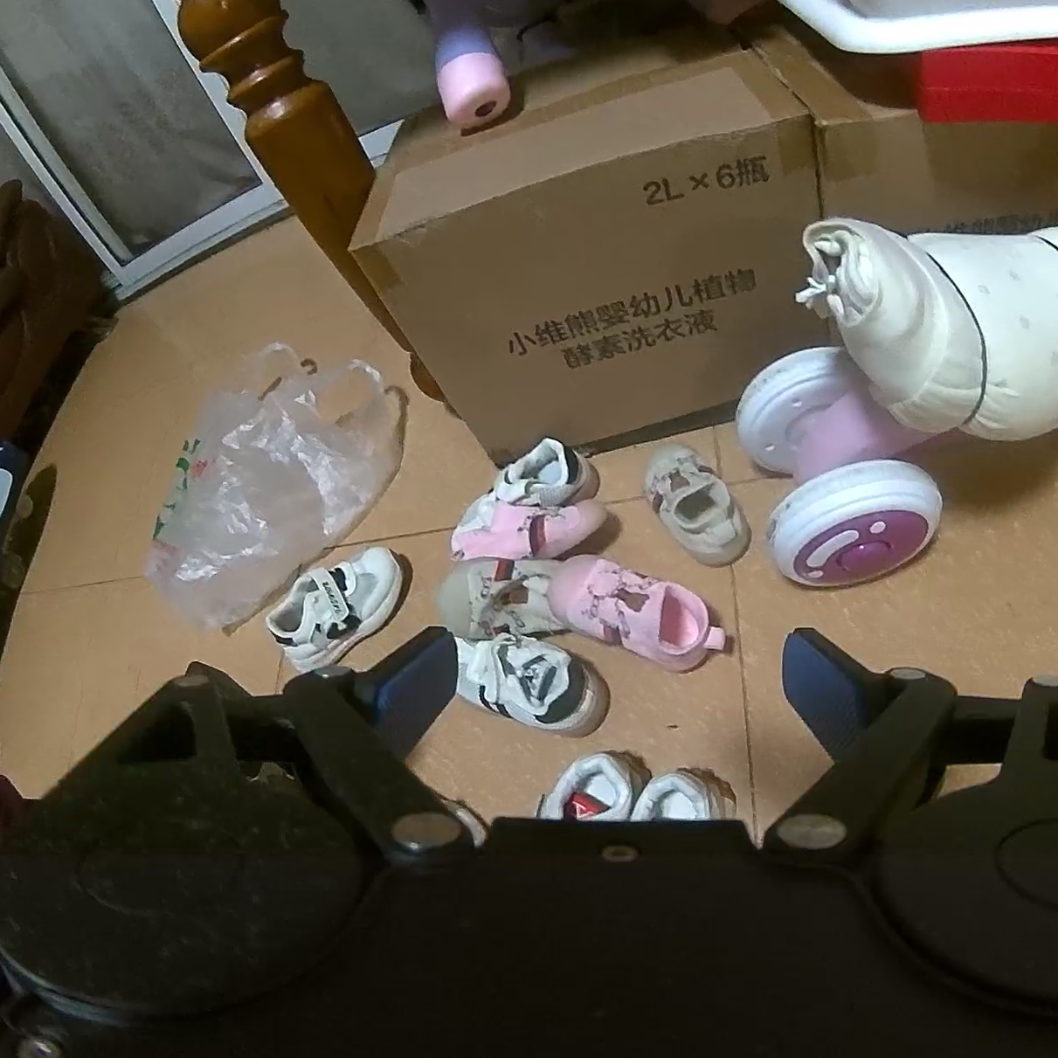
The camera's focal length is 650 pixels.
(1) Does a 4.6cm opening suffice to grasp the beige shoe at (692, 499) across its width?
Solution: No
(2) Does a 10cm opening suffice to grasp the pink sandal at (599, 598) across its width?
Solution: Yes
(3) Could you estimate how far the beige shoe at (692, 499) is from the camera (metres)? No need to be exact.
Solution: 0.55m
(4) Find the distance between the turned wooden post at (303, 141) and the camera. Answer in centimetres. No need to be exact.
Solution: 44cm
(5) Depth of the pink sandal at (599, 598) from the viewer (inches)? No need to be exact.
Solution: 20in
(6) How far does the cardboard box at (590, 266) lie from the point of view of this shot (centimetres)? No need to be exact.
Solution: 48cm
